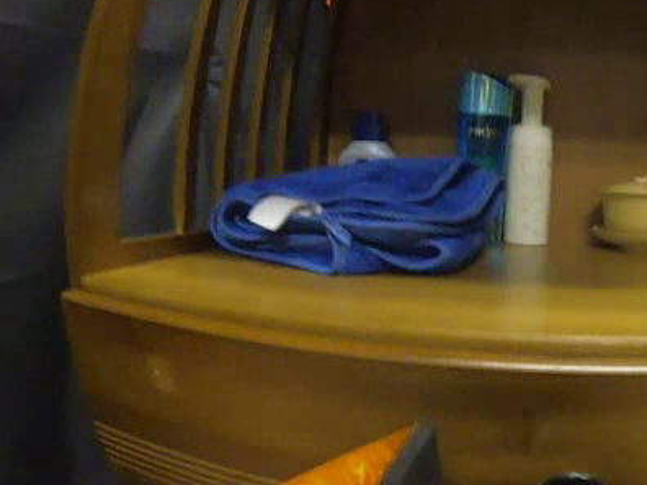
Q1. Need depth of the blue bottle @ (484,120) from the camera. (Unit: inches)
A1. 18.5 inches from the camera.

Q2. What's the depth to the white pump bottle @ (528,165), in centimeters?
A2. 47.8 centimeters from the camera.

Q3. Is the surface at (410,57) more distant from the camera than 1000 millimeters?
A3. No.

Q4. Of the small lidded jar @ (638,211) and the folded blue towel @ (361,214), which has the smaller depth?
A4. The folded blue towel, I think.

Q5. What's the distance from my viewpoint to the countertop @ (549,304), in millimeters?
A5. About 253 millimeters from the camera.

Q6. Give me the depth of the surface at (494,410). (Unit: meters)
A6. Depth: 0.199 meters.

